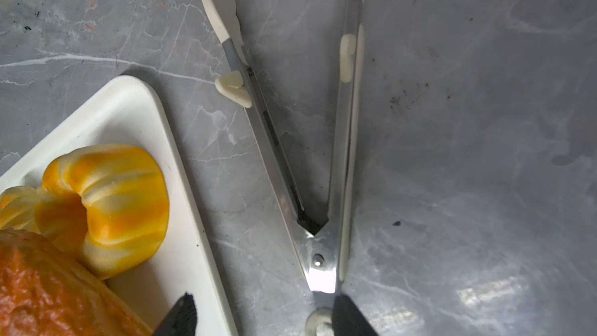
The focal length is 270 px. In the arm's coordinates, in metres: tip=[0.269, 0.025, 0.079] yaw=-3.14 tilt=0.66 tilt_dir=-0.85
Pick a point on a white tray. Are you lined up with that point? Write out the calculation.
White tray: pixel (120, 115)
Spot straight below the gripper: (304, 260)
Gap right in the picture ≈ -0.155 m
Gap up in the picture ≈ 0.083 m
Picture right, in the arm's axes = (cos(yaw), sin(yaw)) = (cos(-3.14), sin(-3.14)) = (-1.000, -0.002)
Picture up, in the arm's axes = (-sin(yaw), cos(yaw)) = (0.002, -1.000)
Move = gap right · picture right + gap up · picture up = -0.155 · (-1.000, -0.002) + 0.083 · (0.002, -1.000) = (0.155, -0.083) m
Target = tip + move = (0.269, 0.025) + (0.155, -0.083) = (0.424, -0.058) m
Distance to move = √(0.155² + (-0.083)²) = 0.176 m
Lined up (within 0.02 m)? 0.176 ≥ 0.02, so no
